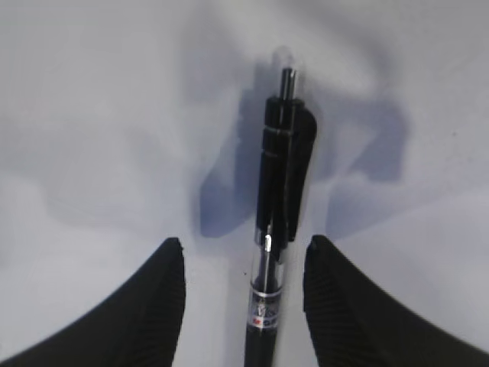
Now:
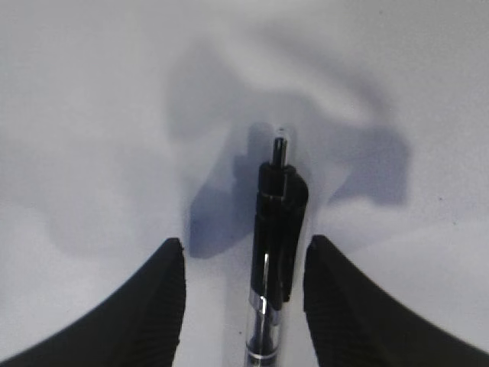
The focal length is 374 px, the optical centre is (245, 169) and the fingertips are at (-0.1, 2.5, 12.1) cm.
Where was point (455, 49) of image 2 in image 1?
out of view
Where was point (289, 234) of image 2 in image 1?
[296, 170]
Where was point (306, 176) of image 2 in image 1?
[314, 111]
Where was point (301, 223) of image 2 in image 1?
[308, 160]
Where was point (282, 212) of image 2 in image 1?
[289, 148]
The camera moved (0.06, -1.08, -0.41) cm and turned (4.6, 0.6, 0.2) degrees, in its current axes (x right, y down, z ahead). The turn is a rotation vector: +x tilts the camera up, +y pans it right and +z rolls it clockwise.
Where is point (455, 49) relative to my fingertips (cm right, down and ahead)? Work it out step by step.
Same point in image 1: out of view, so can't triangulate
Depth: about 10.9 cm
Right of the camera = (x - centre x) * depth / focal length = (455 - 245) * 10.9 / 374 = 6.1 cm
Down from the camera = (y - centre y) * depth / focal length = (49 - 169) * 10.9 / 374 = -3.5 cm
Offset = (right, down, depth) - fingertips = (6.1, -3.5, 10.9) - (-0.1, 2.5, 12.1) = (6.2, -6.0, -1.2) cm
Is that point where the fingertips would close? no
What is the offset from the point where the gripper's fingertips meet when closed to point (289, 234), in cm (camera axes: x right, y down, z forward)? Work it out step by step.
Same point in image 1: (296, 170)
Lens distortion: small
Corrected for the turn = (296, 170) rotated by (-4.6, -0.6, -0.2) degrees = (292, 200)
Parallax in y = 200 - 234 = -34 px
Pixels from centre = 200 - 169 = 31 px
Depth = (focal length * move down - pixels from centre * move ahead) / parallax = (374 * (-1.08) - 31 * (-0.41)) / (-34) = (-403.92 - (-12.71)) / (-34) = -391.21 / (-34) = 11.5 cm
Right of the camera = (x - centre x) * depth / focal length = (289 - 245) * 11.5 / 374 = 1.4 cm
Down from the camera = (y - centre y) * depth / focal length = (234 - 169) * 11.5 / 374 = 2.0 cm
Offset = (right, down, depth) - fingertips = (1.4, 2.0, 11.5) - (-0.1, 2.5, 12.1) = (1.5, -0.5, -0.6) cm
Is that point where the fingertips would close? yes
